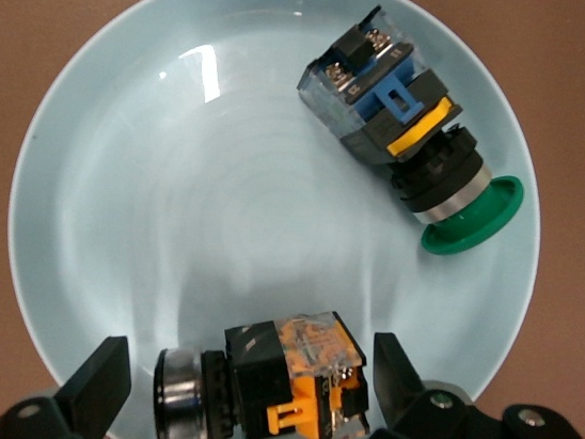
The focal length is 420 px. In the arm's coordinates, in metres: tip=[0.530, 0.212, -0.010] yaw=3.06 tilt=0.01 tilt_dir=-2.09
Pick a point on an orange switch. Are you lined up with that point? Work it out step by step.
Orange switch: at (293, 376)
Going straight down, the gripper lands at: (253, 343)
Gap right in the image ≈ 0.014 m
Gap up in the image ≈ 0.010 m (as if seen from straight overhead; perspective puts the point's pixel below the landing spot)
Image right, in the arm's axes = (cos(yaw), sin(yaw)) = (cos(3.06), sin(3.06)) = (-0.997, 0.082)
Image up, in the arm's axes = (-sin(yaw), cos(yaw)) = (-0.082, -0.997)
Move = gap right × image right + gap up × image up = 0.014 × (-0.997, 0.082) + 0.010 × (-0.082, -0.997) = (-0.015, -0.009) m
Target = tip + move = (0.530, 0.212) + (-0.015, -0.009) = (0.515, 0.203) m
Length of the move = √((-0.015)² + (-0.009)²) = 0.017 m
Lined up (within 0.02 m)? 0.017 < 0.02, so yes
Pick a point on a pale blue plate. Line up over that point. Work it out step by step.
Pale blue plate: at (149, 172)
Going straight down, the gripper lands at: (253, 343)
Gap right in the image ≈ -0.039 m
Gap up in the image ≈ 0.069 m
Image right, in the arm's axes = (cos(yaw), sin(yaw)) = (cos(3.06), sin(3.06)) = (-0.997, 0.082)
Image up, in the arm's axes = (-sin(yaw), cos(yaw)) = (-0.082, -0.997)
Move = gap right × image right + gap up × image up = -0.039 × (-0.997, 0.082) + 0.069 × (-0.082, -0.997) = (0.033, -0.072) m
Target = tip + move = (0.530, 0.212) + (0.033, -0.072) = (0.563, 0.140) m
Length of the move = √(0.033² + (-0.072)²) = 0.079 m
Already lined up (within 0.02 m)? 0.079 ≥ 0.02, so no
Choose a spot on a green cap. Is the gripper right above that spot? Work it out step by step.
Green cap: at (475, 220)
Going straight down, the gripper lands at: (253, 343)
Gap right in the image ≈ 0.075 m
Gap up in the image ≈ 0.051 m
Image right, in the arm's axes = (cos(yaw), sin(yaw)) = (cos(3.06), sin(3.06)) = (-0.997, 0.082)
Image up, in the arm's axes = (-sin(yaw), cos(yaw)) = (-0.082, -0.997)
Move = gap right × image right + gap up × image up = 0.075 × (-0.997, 0.082) + 0.051 × (-0.082, -0.997) = (-0.079, -0.045) m
Target = tip + move = (0.530, 0.212) + (-0.079, -0.045) = (0.451, 0.167) m
Length of the move = √((-0.079)² + (-0.045)²) = 0.091 m
Lined up (within 0.02 m)? 0.091 ≥ 0.02, so no
